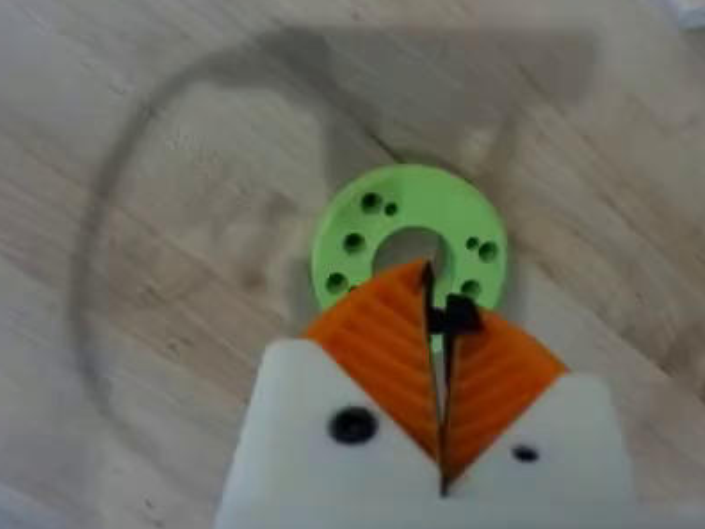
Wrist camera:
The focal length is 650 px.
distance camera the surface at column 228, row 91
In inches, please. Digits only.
10.9
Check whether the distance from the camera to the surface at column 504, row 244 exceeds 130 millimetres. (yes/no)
yes
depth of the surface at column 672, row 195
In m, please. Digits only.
0.307
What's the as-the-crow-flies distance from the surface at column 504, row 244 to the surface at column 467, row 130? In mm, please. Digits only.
54
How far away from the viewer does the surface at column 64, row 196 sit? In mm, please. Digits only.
284
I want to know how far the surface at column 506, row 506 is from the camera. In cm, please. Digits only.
11.3
